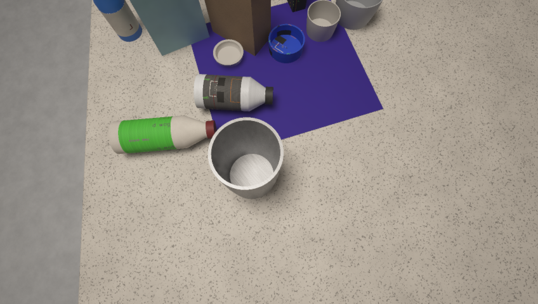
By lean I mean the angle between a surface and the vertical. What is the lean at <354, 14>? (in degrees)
5 degrees

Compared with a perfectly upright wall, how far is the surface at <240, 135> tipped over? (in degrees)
2 degrees

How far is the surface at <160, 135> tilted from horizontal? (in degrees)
27 degrees

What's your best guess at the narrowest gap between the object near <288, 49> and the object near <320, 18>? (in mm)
17 millimeters

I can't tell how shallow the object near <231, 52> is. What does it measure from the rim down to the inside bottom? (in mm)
11 millimeters

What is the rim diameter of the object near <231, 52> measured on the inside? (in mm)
48 millimeters

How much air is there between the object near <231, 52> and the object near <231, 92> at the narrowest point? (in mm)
38 millimeters

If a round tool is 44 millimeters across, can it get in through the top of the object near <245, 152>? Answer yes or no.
yes

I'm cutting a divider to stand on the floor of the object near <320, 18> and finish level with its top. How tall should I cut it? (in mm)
42 millimeters

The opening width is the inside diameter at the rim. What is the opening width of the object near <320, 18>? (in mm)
58 millimeters

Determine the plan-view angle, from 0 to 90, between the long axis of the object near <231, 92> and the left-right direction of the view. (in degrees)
4 degrees

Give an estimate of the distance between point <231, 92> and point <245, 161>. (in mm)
119 millimeters

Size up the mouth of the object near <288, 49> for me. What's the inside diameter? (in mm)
62 millimeters

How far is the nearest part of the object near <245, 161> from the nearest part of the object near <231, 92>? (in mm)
65 millimeters

